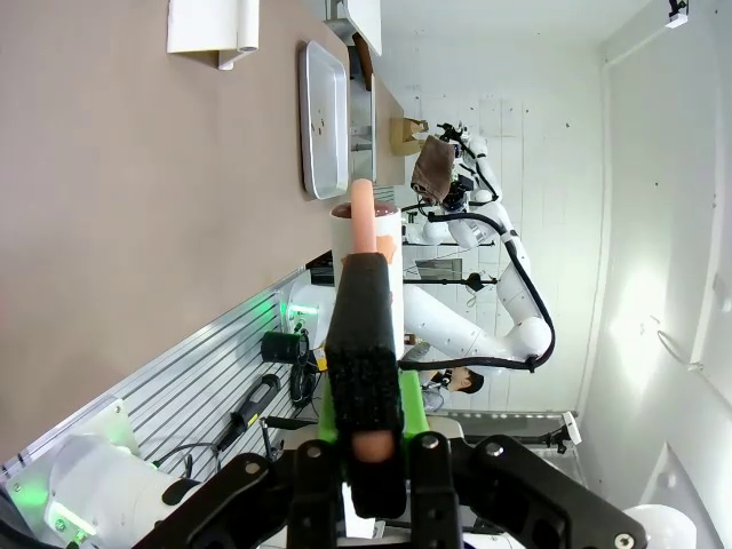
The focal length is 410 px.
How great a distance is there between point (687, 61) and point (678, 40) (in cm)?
17.7

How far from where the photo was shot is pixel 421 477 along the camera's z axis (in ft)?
0.311

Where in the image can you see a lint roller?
(366, 246)

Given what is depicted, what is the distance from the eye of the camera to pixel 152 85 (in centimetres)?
37.4

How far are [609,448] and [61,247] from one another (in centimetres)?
406.3

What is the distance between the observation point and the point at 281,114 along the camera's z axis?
718 millimetres

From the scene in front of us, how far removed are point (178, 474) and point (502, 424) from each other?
4.091 metres

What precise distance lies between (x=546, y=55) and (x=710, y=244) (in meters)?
2.399

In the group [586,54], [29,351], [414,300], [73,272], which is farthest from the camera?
[586,54]

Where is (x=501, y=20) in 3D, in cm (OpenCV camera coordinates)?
(110.6, -238.7, 290.7)

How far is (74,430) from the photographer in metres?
0.418

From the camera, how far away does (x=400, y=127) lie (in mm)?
2530

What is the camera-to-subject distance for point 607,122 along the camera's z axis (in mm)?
3184

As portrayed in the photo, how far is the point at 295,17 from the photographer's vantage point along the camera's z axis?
0.720 metres

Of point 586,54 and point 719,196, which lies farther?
point 586,54

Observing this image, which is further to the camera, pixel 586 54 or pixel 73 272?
pixel 586 54

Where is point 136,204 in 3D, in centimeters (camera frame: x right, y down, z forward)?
(-25.0, -9.7, 38.0)

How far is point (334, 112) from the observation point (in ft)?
3.377
